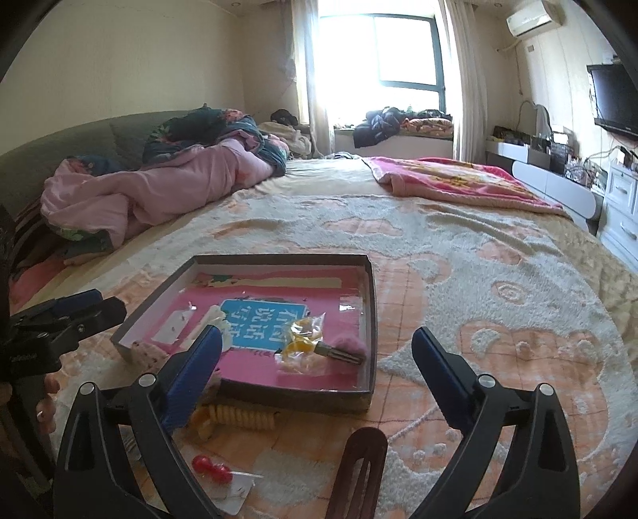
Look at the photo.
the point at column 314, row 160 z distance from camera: 161.9 centimetres.
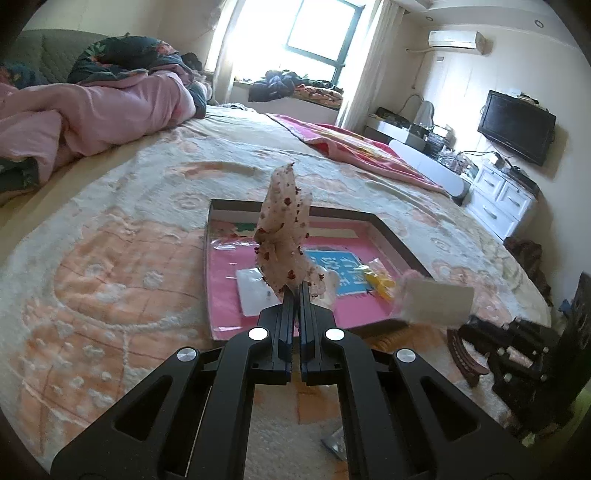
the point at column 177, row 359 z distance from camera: 6.2 centimetres.
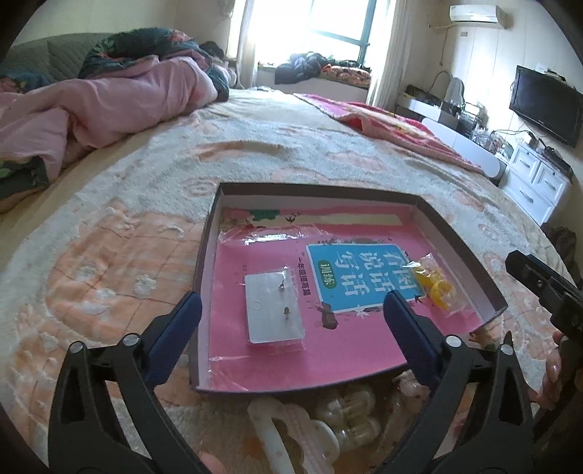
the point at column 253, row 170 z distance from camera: 37.0 centimetres.
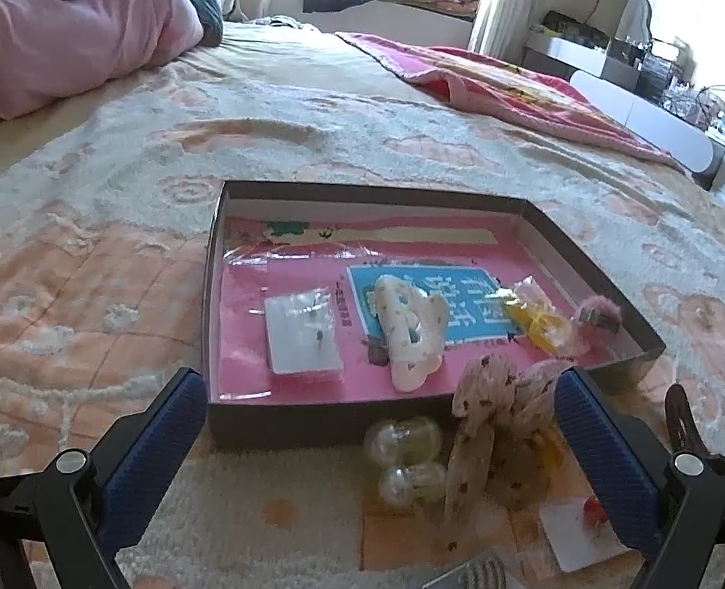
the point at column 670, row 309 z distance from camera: 36.6 centimetres.
